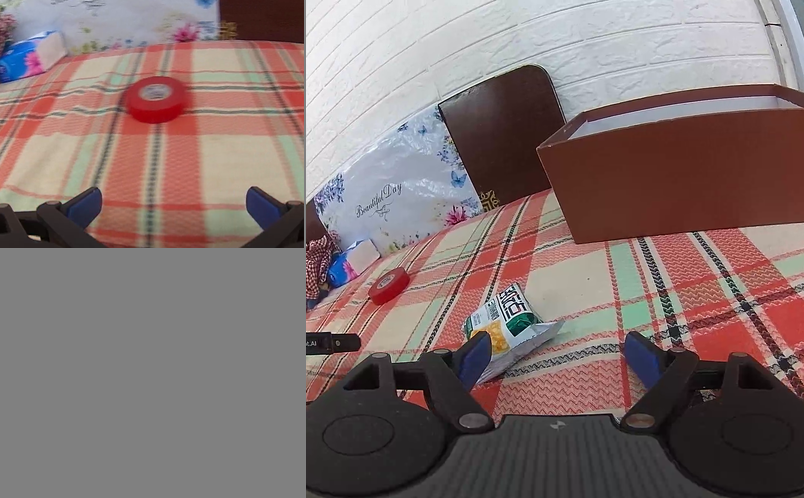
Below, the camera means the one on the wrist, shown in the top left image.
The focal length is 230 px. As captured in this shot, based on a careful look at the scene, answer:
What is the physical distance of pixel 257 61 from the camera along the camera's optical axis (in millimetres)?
337

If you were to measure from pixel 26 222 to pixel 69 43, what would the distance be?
0.462m

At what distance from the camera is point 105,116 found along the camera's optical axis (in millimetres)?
272

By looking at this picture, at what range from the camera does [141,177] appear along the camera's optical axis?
200 millimetres

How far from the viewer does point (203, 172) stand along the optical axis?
0.195 m

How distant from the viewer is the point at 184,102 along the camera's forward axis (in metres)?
0.259

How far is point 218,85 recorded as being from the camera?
11.87 inches

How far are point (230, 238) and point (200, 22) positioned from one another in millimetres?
393

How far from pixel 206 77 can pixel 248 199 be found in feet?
0.741

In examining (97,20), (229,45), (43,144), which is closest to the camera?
(43,144)

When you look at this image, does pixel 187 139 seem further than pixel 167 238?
Yes

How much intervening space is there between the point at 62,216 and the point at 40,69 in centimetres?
39.8

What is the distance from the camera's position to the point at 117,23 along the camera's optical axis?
43.6 centimetres

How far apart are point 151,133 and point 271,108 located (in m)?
0.145

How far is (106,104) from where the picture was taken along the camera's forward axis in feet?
0.960

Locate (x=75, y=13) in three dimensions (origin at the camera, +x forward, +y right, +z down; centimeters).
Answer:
(42.5, -16.1, -22.6)

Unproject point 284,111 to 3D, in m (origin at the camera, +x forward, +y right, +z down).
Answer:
(0.245, 0.156, -0.016)

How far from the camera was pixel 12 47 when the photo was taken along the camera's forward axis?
0.422m

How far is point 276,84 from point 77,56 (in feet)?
1.230

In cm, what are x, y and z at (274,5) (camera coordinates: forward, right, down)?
(37.3, 23.5, -23.8)

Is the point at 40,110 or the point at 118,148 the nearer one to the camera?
the point at 118,148

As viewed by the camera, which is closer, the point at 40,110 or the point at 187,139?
the point at 187,139

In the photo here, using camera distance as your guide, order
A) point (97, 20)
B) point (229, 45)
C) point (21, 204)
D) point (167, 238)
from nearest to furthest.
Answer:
1. point (167, 238)
2. point (21, 204)
3. point (229, 45)
4. point (97, 20)
